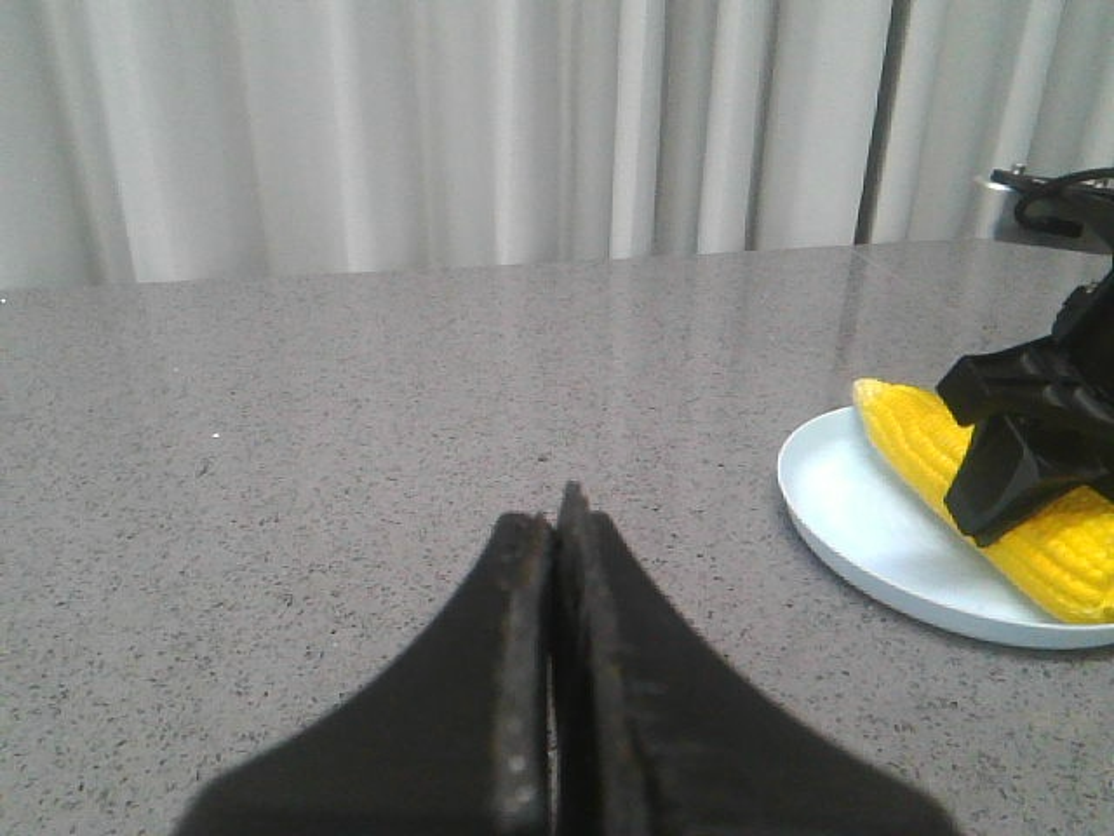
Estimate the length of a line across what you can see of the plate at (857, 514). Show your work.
True size ≈ 14.7 cm
Opposite edges: (785, 441), (1031, 646)
Apparent size = √((1031 - 785)² + (646 - 441)²) = 320 px
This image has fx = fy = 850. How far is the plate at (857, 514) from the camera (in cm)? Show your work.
Distance = focal length × true size / apparent size = 850 × 14.7 / 320 = 39.0 cm
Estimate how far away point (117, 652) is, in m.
0.339
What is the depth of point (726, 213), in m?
0.799
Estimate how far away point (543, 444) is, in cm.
48.0
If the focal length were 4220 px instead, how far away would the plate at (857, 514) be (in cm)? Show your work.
Distance = focal length × true size / apparent size = 4220 × 14.7 / 320 = 193.9 cm
